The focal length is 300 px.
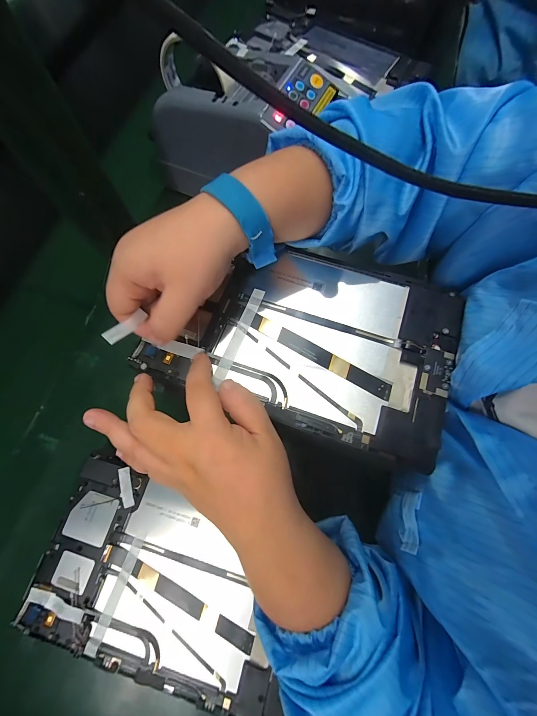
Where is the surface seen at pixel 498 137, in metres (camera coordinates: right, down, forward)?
(0.148, -0.142, 0.191)

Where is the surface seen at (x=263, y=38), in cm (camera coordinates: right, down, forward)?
(-0.7, -42.6, 39.4)

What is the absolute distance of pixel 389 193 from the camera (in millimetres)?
219

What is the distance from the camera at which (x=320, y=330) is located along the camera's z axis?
9.42 inches

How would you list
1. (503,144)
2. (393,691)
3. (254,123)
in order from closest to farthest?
(393,691) < (503,144) < (254,123)

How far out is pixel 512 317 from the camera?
0.585 feet

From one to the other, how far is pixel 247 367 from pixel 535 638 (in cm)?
21.0

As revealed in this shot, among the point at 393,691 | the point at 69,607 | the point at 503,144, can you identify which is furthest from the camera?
the point at 69,607

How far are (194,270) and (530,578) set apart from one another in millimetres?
243

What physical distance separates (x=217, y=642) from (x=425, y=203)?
1.285ft

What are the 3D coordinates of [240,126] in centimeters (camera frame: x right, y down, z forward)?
(-2.8, -23.4, 29.9)

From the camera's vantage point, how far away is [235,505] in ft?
0.608

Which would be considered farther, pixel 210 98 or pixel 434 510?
pixel 210 98

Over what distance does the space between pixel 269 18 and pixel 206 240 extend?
0.458 m

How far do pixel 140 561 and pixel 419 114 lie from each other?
1.407 ft

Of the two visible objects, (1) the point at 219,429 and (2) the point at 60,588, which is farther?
(2) the point at 60,588

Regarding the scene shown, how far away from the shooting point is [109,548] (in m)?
0.267

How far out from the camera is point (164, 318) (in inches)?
7.41

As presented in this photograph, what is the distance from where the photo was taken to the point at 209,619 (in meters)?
0.248

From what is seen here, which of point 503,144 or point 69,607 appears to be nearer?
point 503,144

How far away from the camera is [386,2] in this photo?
1.396 feet

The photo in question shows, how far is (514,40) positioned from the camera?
845 mm

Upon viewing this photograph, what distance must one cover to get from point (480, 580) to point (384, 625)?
6.3cm
